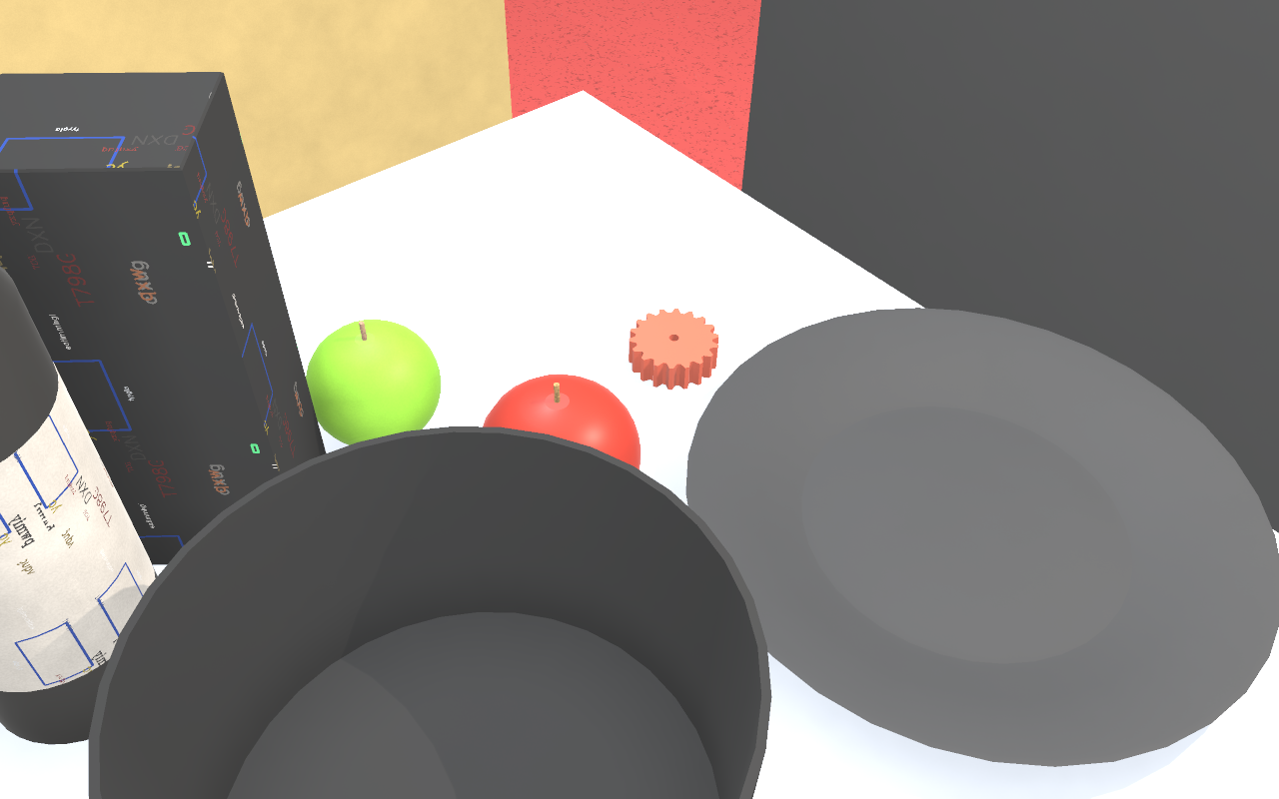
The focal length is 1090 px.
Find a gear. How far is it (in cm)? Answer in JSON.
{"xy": [672, 349], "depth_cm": 58.0}
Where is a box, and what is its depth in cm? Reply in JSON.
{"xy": [154, 289], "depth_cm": 38.3}
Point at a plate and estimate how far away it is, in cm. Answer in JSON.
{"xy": [988, 536], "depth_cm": 51.0}
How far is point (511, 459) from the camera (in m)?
0.41
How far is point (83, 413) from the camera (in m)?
0.42
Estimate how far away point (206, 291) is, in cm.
38.5
